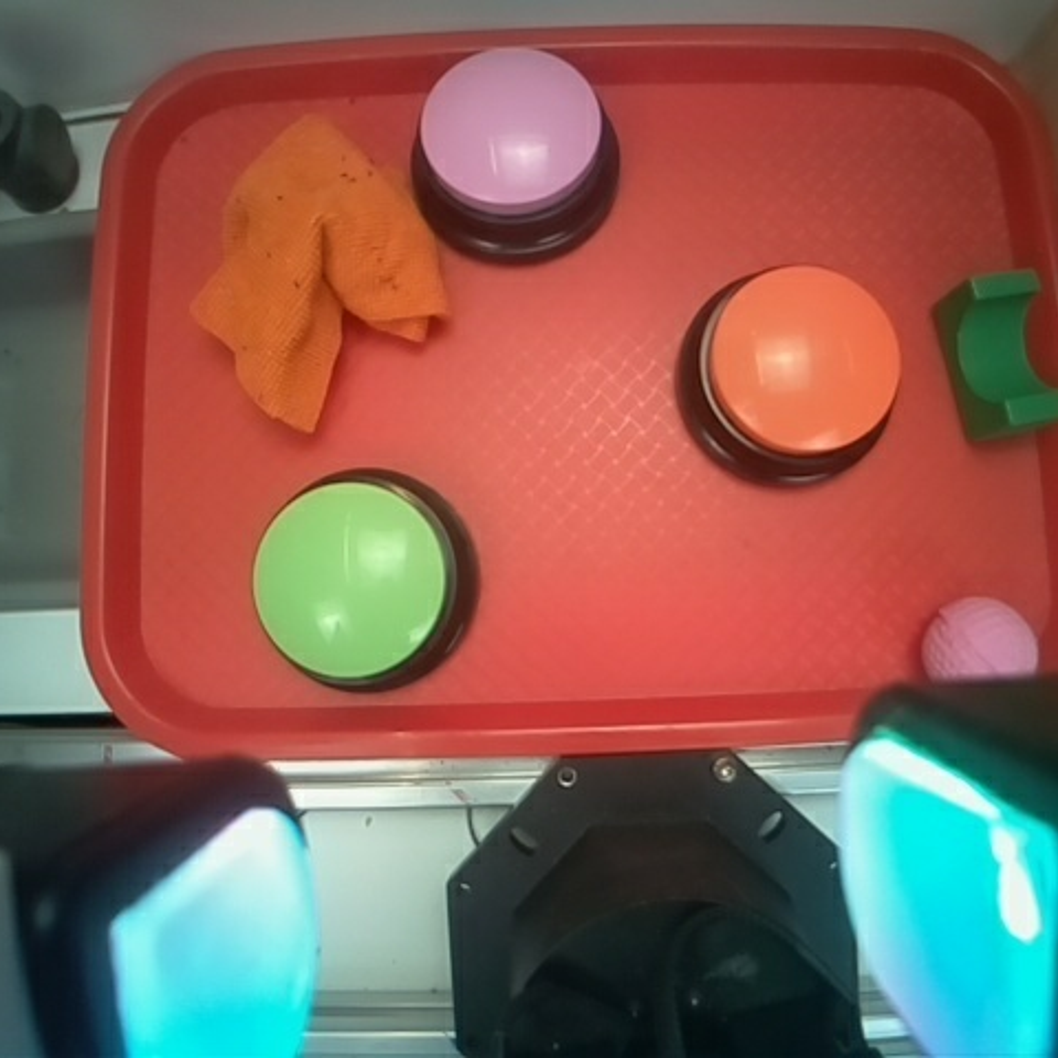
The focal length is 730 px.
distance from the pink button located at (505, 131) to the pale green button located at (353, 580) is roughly 0.19 m
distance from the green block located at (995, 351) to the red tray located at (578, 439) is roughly 0.18 m
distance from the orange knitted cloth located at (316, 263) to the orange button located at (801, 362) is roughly 0.19 m
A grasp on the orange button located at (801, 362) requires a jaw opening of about 0.07 m.
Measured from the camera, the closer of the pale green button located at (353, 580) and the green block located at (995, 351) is the pale green button.
